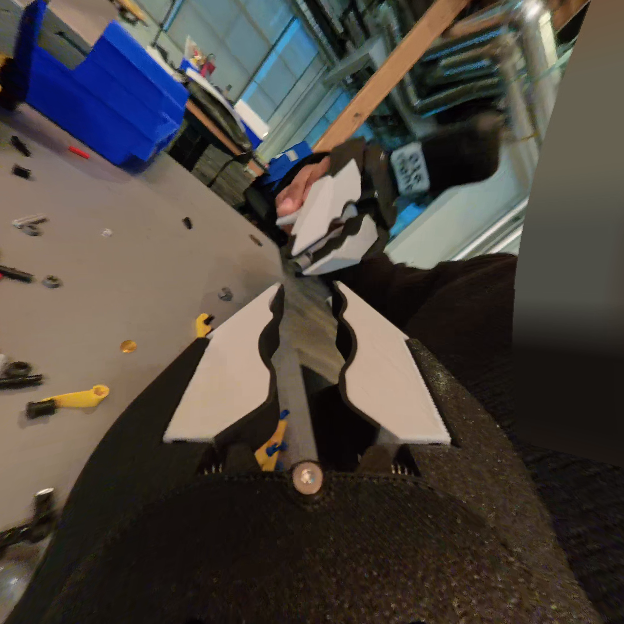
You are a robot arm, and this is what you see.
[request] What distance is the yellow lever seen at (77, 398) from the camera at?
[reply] Close to 4.9 inches.
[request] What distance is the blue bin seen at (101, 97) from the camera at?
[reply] Close to 10.4 inches.
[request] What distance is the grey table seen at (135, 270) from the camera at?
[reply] Close to 8.5 inches.
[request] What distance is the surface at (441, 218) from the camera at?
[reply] Close to 113.8 inches.
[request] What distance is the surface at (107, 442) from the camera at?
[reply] Close to 2.4 inches.
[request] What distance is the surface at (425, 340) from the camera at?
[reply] Close to 12.0 inches.
